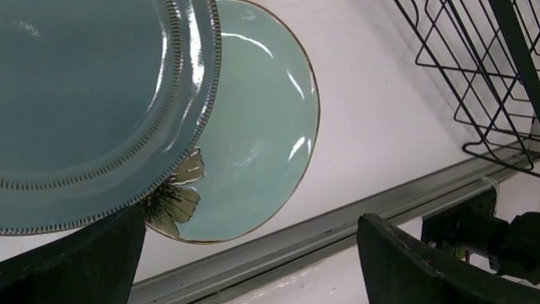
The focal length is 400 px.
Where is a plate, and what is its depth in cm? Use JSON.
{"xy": [247, 164], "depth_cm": 35.7}
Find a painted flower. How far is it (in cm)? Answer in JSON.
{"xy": [169, 207], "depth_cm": 32.1}
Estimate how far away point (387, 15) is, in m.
0.42
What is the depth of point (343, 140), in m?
0.43
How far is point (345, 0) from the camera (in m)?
0.38
